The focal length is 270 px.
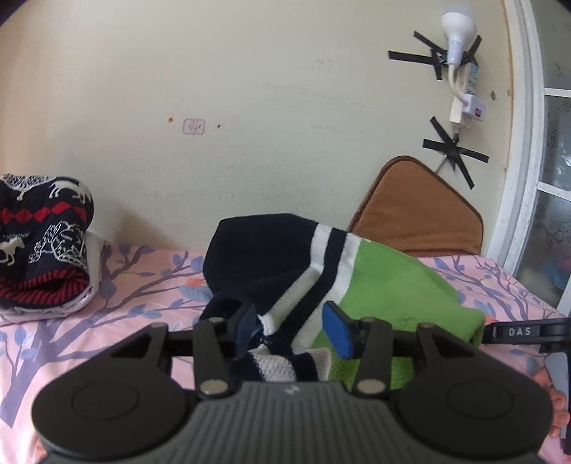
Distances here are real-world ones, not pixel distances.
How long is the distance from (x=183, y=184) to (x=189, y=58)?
20.6 centimetres

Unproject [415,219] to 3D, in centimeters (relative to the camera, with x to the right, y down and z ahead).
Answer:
(23.9, -4.9, 49.2)

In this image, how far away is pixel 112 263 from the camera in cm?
34.3

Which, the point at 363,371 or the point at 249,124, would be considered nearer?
the point at 363,371

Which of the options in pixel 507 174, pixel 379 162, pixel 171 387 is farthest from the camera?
pixel 507 174

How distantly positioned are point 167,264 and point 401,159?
1.434 feet

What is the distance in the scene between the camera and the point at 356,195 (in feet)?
1.517

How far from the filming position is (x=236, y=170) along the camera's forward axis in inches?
15.73

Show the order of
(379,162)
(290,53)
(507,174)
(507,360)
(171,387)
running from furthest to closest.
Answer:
(507,174)
(379,162)
(290,53)
(507,360)
(171,387)

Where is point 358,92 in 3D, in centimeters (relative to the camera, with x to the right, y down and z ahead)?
(11.0, -25.9, 39.7)

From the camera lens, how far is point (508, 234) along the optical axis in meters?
0.570

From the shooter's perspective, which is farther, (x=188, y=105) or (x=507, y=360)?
(x=188, y=105)

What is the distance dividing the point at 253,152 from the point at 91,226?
12.07 inches

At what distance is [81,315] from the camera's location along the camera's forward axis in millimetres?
217

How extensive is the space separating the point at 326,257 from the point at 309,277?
0.110ft

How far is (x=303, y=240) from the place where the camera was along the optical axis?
29.8 cm

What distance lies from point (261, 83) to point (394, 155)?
26.7 centimetres

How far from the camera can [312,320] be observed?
234mm

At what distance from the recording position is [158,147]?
0.355 m

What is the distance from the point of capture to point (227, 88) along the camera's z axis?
1.147 feet

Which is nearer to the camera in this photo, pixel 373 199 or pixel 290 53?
pixel 290 53

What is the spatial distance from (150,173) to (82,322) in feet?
0.818

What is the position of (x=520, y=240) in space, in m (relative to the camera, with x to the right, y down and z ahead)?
(0.629, -0.012, 0.550)
